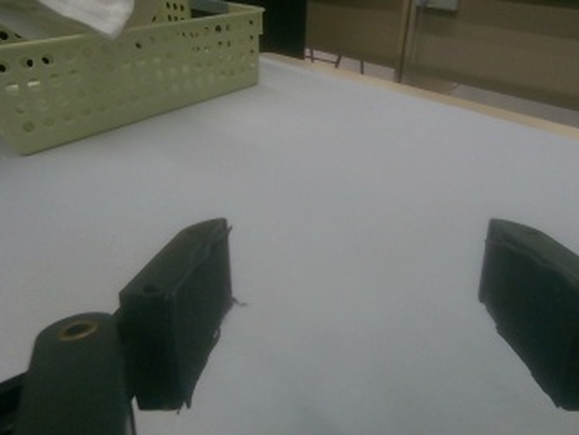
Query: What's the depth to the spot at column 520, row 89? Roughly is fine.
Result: 145 cm.
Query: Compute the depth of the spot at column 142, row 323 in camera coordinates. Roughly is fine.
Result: 7 cm.
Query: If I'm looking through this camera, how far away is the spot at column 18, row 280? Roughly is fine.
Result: 22 cm.
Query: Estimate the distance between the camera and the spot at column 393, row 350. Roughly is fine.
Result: 17 cm.
